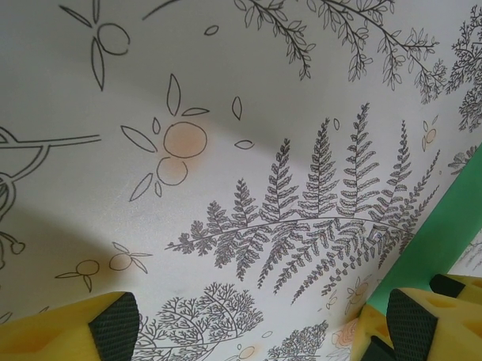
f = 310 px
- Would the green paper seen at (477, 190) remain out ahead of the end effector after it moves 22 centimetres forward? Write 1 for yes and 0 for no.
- 0
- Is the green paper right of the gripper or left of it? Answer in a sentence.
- From the hand's current position, the green paper is to the right.
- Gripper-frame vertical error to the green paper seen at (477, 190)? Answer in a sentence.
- The up/down offset of the green paper seen at (477, 190) from the tool axis, in the end effector's frame, is 2.1 centimetres down.
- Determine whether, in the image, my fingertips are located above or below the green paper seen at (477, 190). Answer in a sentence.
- In the image, the fingertips are below the green paper seen at (477, 190).
